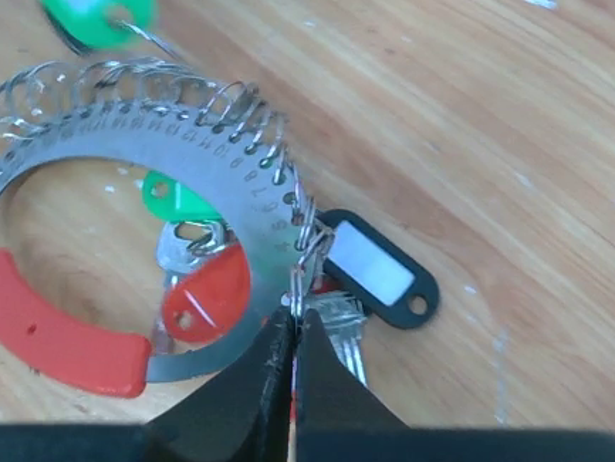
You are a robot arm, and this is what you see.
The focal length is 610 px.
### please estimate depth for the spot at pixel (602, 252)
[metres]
approx. 0.190 m

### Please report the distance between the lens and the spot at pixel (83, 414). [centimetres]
approx. 19.9 cm

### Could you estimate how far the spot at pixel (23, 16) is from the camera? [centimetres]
approx. 24.1 cm

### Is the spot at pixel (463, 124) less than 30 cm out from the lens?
yes

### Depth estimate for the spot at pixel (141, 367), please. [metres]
approx. 0.187 m

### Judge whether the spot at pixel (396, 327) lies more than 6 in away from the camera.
yes

